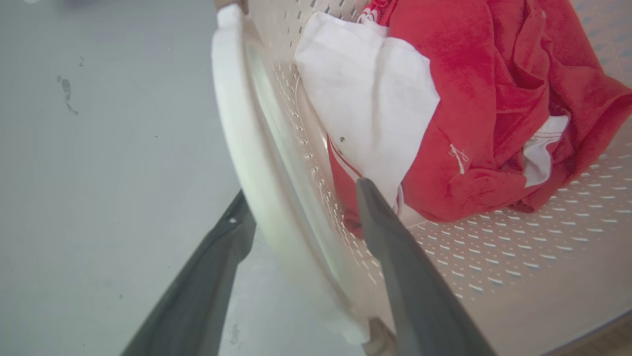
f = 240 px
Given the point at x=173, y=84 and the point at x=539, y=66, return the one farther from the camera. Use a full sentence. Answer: Of the point at x=173, y=84 and the point at x=539, y=66, the one with the larger depth is the point at x=173, y=84.
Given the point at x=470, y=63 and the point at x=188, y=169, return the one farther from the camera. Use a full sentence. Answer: Of the pair the point at x=470, y=63 and the point at x=188, y=169, the one farther out is the point at x=188, y=169.
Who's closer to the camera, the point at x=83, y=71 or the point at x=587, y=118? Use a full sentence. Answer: Looking at the point at x=83, y=71 and the point at x=587, y=118, the camera sits closer to the point at x=587, y=118.
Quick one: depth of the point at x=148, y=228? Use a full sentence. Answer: The point at x=148, y=228 appears at a camera distance of 9.0 in.
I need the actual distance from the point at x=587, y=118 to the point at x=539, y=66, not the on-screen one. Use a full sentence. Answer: The point at x=539, y=66 lies at a distance from the point at x=587, y=118 of about 2.2 in.
